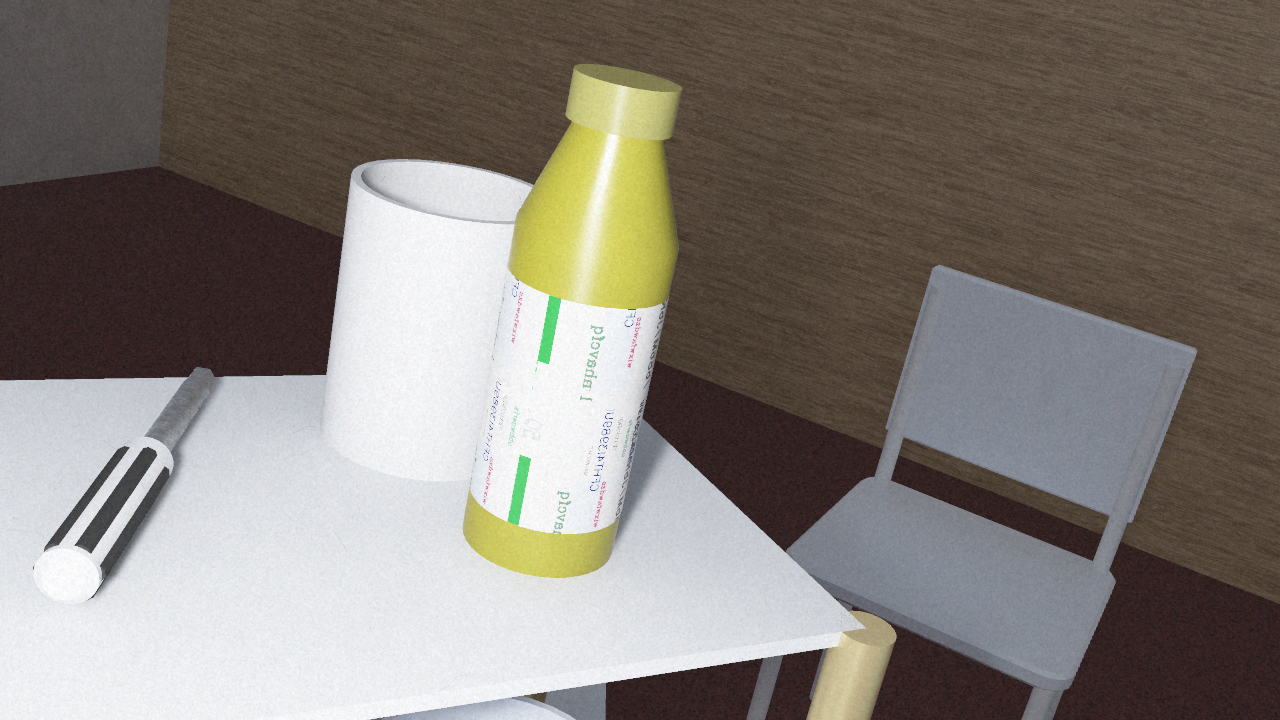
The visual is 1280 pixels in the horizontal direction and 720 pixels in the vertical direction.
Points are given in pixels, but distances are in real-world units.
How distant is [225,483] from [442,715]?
139mm

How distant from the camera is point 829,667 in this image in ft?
1.291

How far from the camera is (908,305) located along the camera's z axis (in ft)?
11.383

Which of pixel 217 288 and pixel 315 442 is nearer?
pixel 315 442

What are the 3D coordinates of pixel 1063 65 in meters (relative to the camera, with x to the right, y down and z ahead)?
(1.022, -0.711, 3.147)

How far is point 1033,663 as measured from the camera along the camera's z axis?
1.789 meters

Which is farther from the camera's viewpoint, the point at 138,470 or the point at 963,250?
the point at 963,250

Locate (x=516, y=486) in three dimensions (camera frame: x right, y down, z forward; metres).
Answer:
(-0.035, 0.036, 0.374)

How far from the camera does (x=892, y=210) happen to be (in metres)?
3.431

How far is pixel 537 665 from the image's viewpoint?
342 mm

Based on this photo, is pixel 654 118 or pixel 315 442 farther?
pixel 315 442

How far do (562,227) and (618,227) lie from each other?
0.015 meters

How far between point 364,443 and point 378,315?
0.044 metres

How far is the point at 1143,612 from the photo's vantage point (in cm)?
300.6

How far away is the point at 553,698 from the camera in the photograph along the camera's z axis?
3.294ft

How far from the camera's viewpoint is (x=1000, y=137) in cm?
325.6

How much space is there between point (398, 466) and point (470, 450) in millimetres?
24
